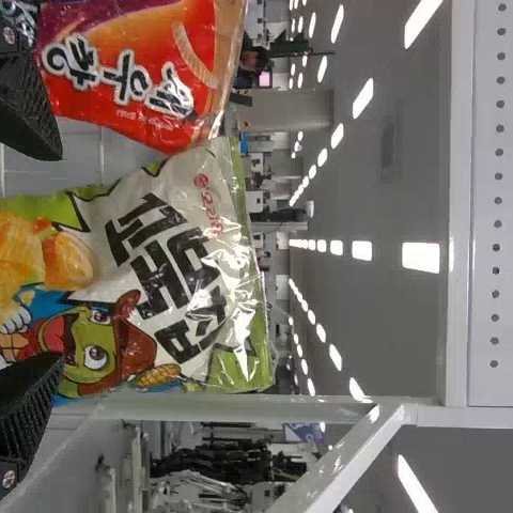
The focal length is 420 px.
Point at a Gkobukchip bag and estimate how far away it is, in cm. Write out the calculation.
Pixel: (125, 278)
Edge pixels: (61, 191), (86, 396)
Size in pixels = √((86 − 61)² + (396 − 191)²) = 207 px
True size ≈ 12.9 cm
Distance = focal length × true size / size in pixels = 420 × 12.9 / 207 = 26.2 cm
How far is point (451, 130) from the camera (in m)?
0.280
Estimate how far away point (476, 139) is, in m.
0.279
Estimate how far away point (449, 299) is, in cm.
28.4
